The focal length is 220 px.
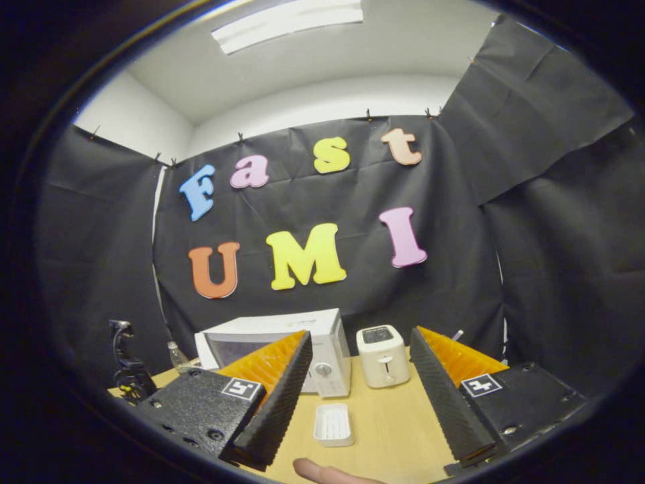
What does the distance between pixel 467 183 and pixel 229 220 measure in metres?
1.258

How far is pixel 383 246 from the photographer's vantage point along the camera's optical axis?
0.944 metres

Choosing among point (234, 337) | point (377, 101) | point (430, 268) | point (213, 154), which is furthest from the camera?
point (377, 101)

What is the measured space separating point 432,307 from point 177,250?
133.1 centimetres

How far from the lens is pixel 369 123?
109.6cm

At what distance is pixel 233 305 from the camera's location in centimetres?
95.5

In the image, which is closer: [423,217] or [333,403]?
[333,403]

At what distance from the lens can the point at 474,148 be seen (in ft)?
2.483

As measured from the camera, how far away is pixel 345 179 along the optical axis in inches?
41.23

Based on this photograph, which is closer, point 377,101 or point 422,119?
point 422,119

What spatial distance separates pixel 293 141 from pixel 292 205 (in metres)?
0.472

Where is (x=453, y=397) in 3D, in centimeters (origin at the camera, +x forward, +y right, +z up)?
(5.6, 5.3, -7.7)

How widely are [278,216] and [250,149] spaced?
1.868 feet

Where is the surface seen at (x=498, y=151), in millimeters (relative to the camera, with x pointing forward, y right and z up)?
(596, 716, 446)

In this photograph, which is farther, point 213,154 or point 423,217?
point 213,154

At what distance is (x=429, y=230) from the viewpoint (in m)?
0.913

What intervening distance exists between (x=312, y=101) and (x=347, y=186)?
4.099ft

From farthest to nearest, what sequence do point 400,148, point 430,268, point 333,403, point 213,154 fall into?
point 213,154
point 400,148
point 430,268
point 333,403

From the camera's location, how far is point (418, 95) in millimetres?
1394

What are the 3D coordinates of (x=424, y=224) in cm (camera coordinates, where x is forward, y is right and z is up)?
(91.4, 47.1, 9.3)

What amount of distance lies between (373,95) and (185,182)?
170.4 centimetres

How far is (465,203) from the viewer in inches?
34.12

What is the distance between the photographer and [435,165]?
3.094ft
